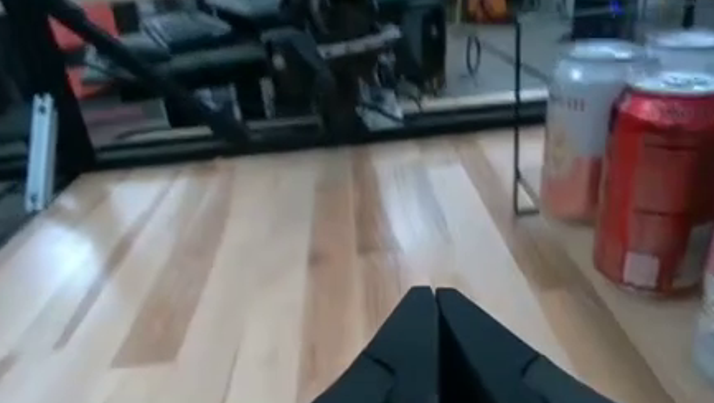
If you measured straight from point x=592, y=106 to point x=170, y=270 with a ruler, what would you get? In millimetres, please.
I'd say 373 mm.
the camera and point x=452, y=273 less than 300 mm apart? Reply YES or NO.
NO.
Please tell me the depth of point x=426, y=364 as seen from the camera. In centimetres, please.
7.1 cm.
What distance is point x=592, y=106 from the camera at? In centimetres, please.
The depth is 35.2 cm.
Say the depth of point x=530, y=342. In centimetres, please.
Somewhere near 35.0 cm.
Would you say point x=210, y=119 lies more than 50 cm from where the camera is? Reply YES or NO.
YES.
